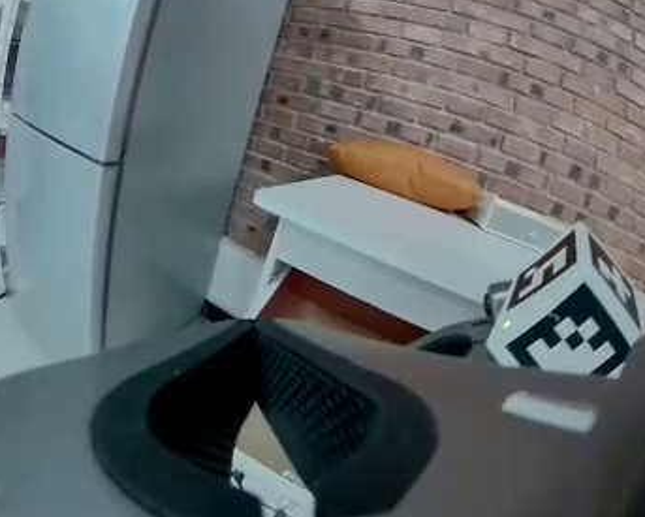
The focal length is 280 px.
<question>how much behind the fridge located at x=140, y=47 is the cushion located at x=410, y=175
(Unit: centimeters) No need to be exact.</question>
<answer>about 36cm</answer>
<question>Looking at this photo, what's the depth of the surface at x=200, y=209, in centimeters? No need to be exact.</question>
<answer>about 75cm</answer>
<question>Is the surface at x=202, y=25 nearer the camera than the surface at x=333, y=444, or is it the reverse?</question>
<answer>the surface at x=333, y=444</answer>
<question>How far is the surface at x=501, y=219 from me, looking through this camera, in centimeters? No need to be exact.</question>
<answer>about 64cm</answer>
<question>If I'm looking through this camera, how far away is the surface at x=192, y=275, in centimeters? No need to be exact.</question>
<answer>about 90cm</answer>
